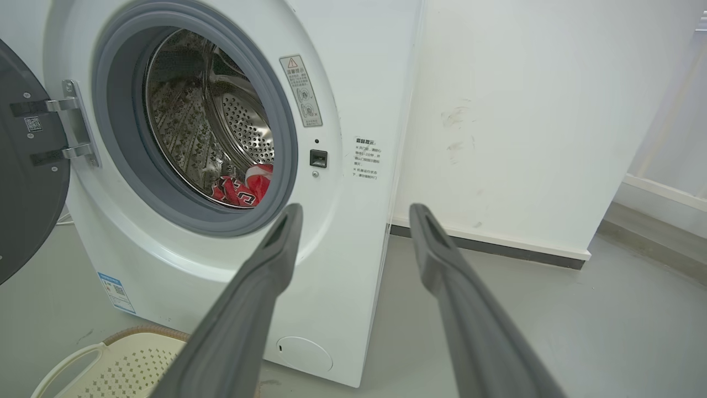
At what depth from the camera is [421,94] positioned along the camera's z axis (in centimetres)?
81.3

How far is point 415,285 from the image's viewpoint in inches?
32.16

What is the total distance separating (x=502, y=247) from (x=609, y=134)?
1.502ft

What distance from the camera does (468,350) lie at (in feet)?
0.204

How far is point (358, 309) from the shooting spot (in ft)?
1.391

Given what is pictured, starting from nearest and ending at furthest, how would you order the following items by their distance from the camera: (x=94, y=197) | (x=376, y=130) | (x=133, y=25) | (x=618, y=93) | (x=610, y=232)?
(x=376, y=130)
(x=133, y=25)
(x=94, y=197)
(x=618, y=93)
(x=610, y=232)

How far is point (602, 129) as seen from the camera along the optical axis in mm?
743

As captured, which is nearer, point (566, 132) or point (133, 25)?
point (133, 25)

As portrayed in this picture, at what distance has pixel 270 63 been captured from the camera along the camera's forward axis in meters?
0.311

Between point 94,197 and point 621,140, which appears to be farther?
point 621,140

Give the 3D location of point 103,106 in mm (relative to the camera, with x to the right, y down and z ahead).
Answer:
(-375, -134, 398)

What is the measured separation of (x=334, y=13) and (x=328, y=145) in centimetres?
13.8

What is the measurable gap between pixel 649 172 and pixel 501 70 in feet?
3.300

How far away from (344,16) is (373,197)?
190 mm

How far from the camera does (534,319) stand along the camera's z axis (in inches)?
28.87

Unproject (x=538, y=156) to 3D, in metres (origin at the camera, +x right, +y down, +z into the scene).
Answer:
(0.562, -0.118, 0.809)

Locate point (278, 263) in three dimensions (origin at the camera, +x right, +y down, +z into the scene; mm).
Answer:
(-23, 21, 83)

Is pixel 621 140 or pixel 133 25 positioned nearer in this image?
pixel 133 25

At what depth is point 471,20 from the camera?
70.8 cm

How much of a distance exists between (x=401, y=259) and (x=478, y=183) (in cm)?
35.3

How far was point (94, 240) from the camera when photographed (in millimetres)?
518

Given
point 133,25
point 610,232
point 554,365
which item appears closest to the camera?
point 133,25

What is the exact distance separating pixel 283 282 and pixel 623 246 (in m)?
1.509
